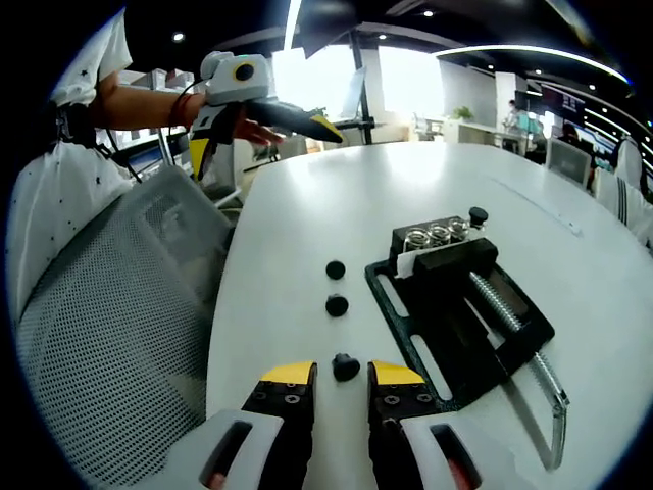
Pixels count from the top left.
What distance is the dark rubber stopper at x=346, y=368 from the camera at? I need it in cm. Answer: Close to 12.7 cm.
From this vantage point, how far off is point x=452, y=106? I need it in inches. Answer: It's 141.1 in away.
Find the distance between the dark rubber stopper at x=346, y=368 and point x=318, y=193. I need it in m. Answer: Just about 0.330 m.
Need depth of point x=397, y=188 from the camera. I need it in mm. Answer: Roughly 375 mm.
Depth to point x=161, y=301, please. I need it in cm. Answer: Looks like 16.7 cm.
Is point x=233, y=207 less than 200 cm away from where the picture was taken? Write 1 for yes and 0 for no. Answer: 1
